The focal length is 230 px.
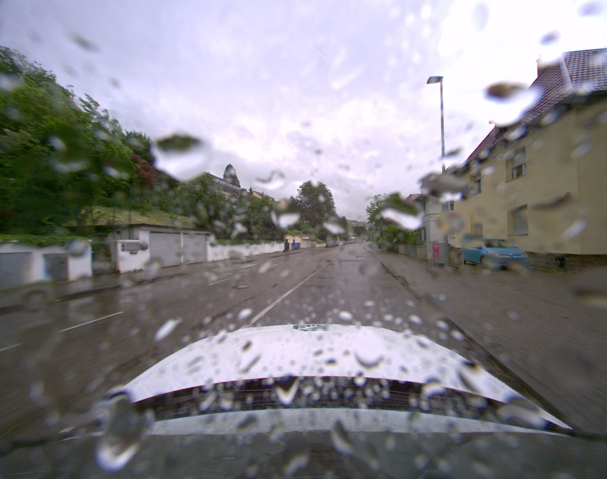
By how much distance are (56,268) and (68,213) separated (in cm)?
234

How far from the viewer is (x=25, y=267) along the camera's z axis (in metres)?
7.90

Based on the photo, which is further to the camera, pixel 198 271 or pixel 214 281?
pixel 214 281

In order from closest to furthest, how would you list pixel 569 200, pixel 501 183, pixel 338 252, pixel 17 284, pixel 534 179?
pixel 17 284, pixel 569 200, pixel 534 179, pixel 501 183, pixel 338 252

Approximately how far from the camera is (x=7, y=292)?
736cm

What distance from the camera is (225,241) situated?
20068mm

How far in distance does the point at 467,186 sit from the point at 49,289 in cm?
2365

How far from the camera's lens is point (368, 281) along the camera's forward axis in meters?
8.42

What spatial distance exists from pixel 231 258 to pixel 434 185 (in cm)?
2395

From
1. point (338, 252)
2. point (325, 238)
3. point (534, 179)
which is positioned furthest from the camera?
point (325, 238)

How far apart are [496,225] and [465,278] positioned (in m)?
8.43

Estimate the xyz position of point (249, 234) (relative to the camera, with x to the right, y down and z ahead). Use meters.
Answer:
(-6.47, -0.41, 25.45)

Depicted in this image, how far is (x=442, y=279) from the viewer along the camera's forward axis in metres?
8.39

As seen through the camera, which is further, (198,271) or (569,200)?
(198,271)

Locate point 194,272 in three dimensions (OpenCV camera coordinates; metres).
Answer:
(-6.52, 1.95, 13.05)

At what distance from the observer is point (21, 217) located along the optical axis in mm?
8235

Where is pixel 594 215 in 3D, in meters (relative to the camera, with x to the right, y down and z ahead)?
(11.13, -0.87, 8.80)

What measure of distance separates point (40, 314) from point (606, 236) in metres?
21.3

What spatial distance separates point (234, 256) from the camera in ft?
71.2

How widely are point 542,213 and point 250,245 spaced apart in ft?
73.4

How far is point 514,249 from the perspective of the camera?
10256mm

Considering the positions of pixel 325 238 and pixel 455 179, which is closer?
pixel 455 179

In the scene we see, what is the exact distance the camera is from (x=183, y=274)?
12150 mm
